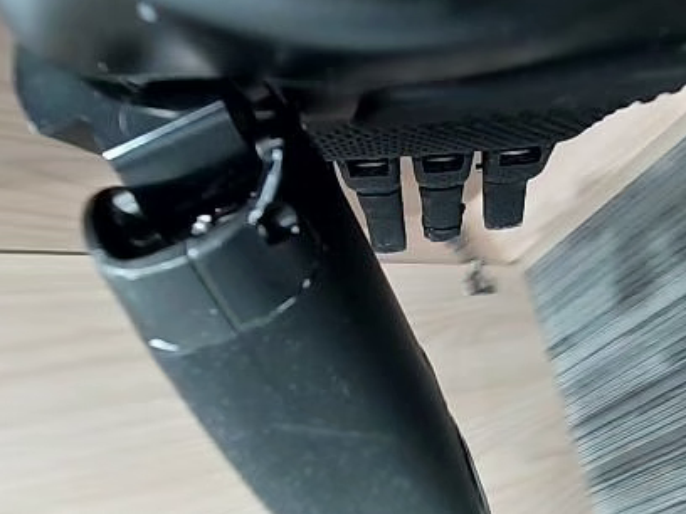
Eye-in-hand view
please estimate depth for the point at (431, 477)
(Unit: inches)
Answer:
2.8 inches.
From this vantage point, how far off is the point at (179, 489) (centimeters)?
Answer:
30.2 centimeters.
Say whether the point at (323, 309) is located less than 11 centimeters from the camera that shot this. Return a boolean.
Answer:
True
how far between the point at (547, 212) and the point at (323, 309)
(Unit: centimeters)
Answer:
61.5 centimeters.
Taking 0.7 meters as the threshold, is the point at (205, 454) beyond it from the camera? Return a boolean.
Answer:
False
